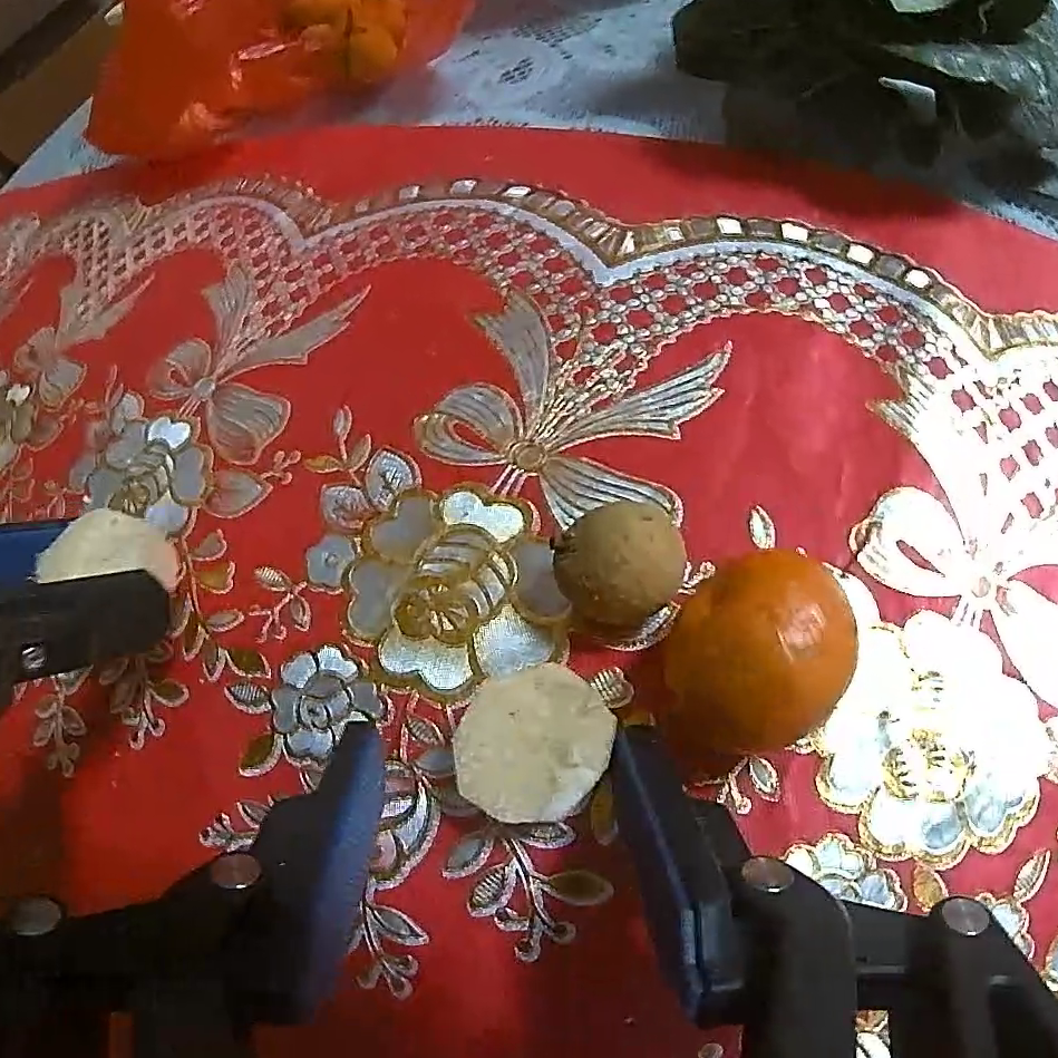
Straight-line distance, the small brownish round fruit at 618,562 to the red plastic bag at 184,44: 0.24 meters.
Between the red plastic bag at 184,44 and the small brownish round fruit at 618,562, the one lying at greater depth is the red plastic bag.
